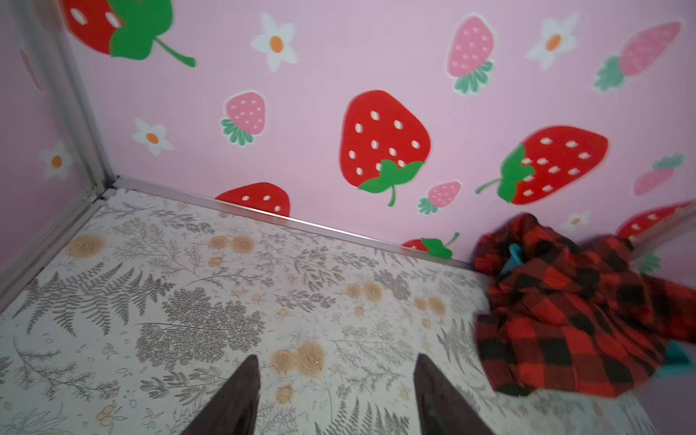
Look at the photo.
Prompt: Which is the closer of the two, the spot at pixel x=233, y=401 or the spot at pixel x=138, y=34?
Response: The spot at pixel x=233, y=401

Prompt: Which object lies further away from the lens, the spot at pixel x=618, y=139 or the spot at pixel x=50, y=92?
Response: The spot at pixel x=618, y=139

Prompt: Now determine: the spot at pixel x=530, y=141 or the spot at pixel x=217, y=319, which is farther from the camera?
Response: The spot at pixel x=530, y=141

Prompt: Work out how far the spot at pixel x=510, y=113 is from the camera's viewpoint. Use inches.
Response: About 15.0 inches

